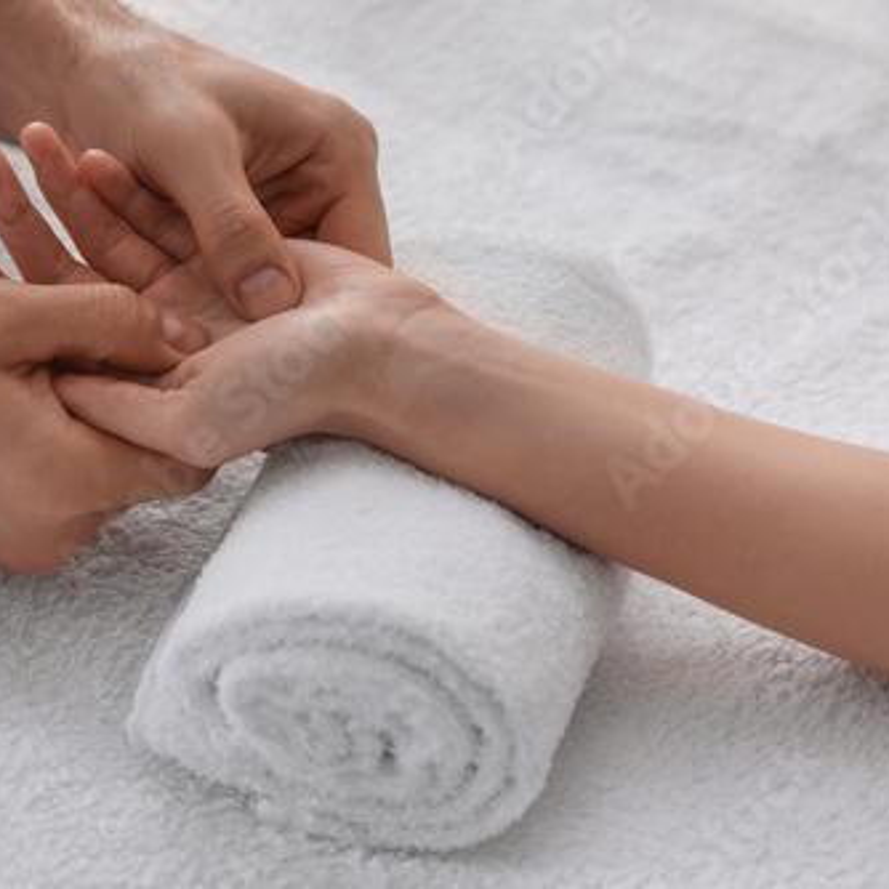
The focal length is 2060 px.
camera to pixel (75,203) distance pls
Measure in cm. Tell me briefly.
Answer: 87.4 centimeters or so.
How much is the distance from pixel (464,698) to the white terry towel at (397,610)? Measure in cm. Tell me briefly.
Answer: Approximately 3.8 centimeters.
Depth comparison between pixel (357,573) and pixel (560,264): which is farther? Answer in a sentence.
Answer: That would be pixel (560,264).
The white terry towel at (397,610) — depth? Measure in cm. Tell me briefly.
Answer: 68.5 centimeters.
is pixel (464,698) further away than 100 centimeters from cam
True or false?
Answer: false
